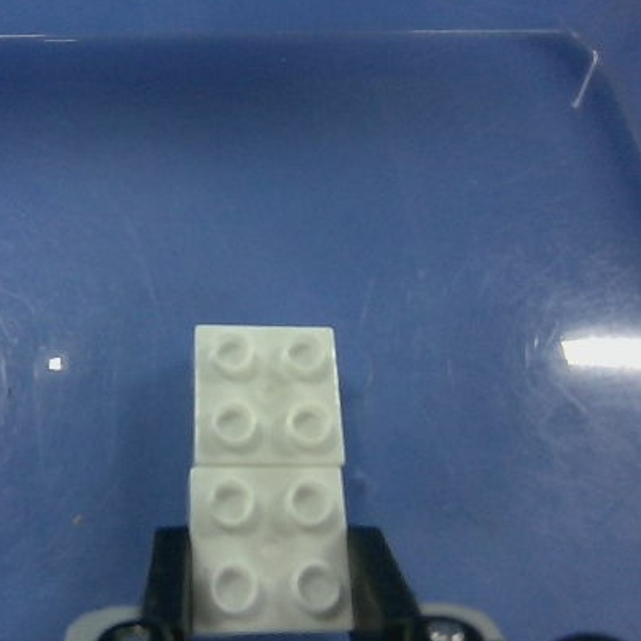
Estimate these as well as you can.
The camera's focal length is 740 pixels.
Teleop here, how wide is the block @ (268, 403) so I can set the jaws, in inches? 1.2
How far from the camera would you say the block @ (268, 403) is, in inches? 6.3
